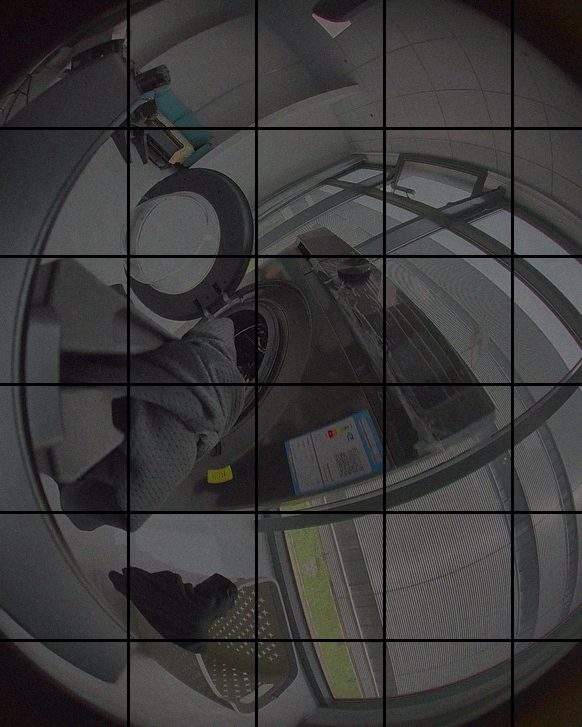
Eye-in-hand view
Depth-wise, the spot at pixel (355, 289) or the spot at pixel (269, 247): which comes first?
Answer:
For the spot at pixel (355, 289) versus the spot at pixel (269, 247), closer to the camera is the spot at pixel (355, 289).
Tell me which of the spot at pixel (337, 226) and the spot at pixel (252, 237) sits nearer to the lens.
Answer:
Looking at the spot at pixel (337, 226) and the spot at pixel (252, 237), what sits nearer the lens is the spot at pixel (252, 237).
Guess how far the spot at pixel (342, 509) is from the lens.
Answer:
From the lens, the spot at pixel (342, 509) is about 669 millimetres away.
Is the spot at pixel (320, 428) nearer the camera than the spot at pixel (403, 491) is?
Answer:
yes
